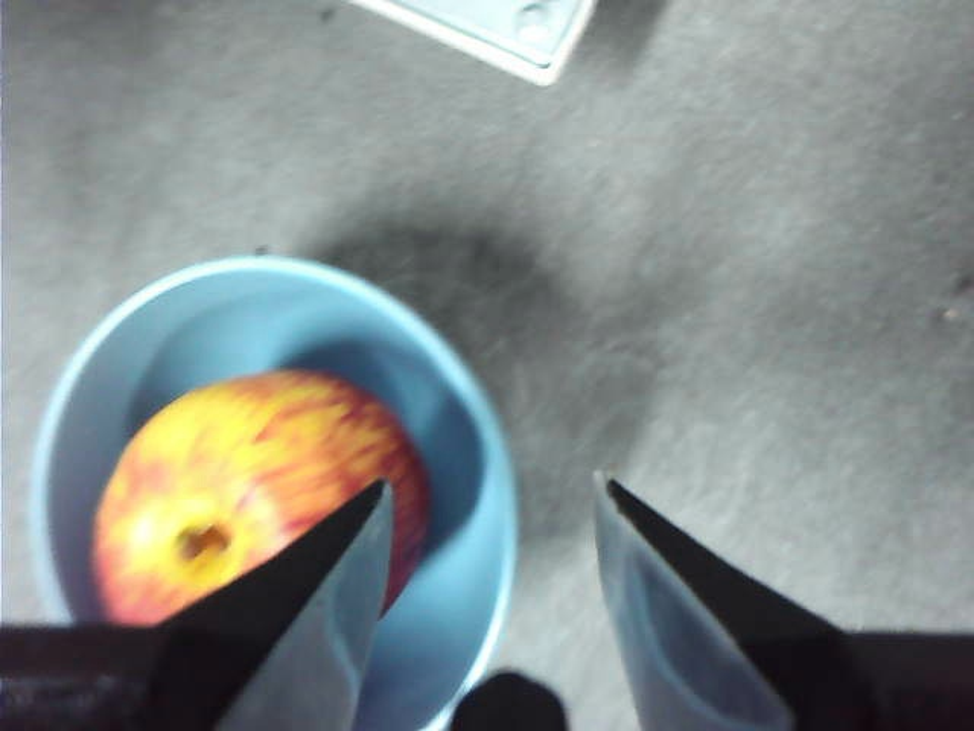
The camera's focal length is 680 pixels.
Would you need to subtract from the apple's x-coordinate to reach the centre's x? -> no
If you kept only the pixel columns with index below width / 2, would the apple still be visible? -> yes
If the image were rotated 180 degrees, which side would the blue bowl seen at <229, 319> be on, right or left? -> right
